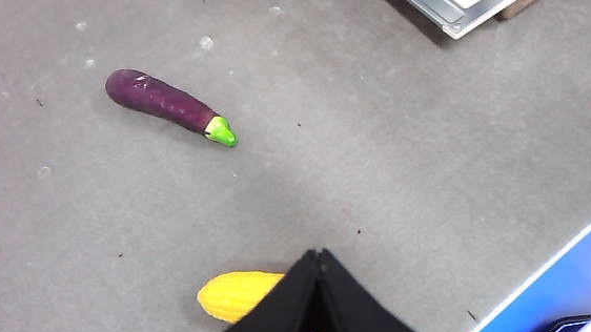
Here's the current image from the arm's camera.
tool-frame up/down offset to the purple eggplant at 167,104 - Down 0.040 meters
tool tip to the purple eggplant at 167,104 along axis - 0.385 meters
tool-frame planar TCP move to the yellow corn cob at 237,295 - Left 0.066 meters / down 0.162 meters
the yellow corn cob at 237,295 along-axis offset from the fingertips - 0.224 meters
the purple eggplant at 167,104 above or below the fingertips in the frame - Above
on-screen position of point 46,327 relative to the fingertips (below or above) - Below
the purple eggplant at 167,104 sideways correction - Left 0.157 meters
